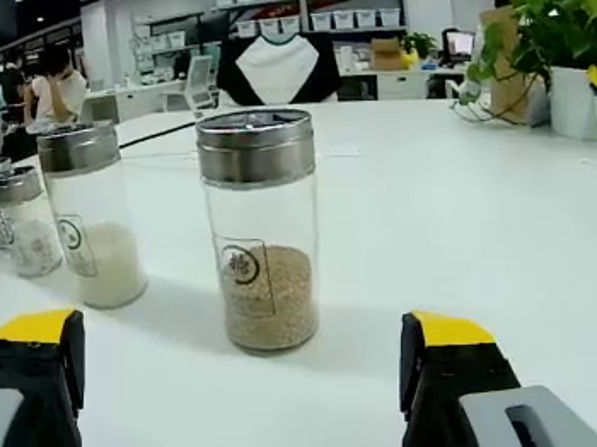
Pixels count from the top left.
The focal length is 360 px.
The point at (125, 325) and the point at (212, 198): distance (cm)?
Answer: 11.5 cm
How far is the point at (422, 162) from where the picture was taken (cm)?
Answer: 47.3 cm
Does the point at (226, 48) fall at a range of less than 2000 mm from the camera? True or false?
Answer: True
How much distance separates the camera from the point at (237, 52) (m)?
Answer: 1.262 m
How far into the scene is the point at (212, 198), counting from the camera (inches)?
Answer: 6.2 in
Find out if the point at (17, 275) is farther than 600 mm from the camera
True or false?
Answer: False
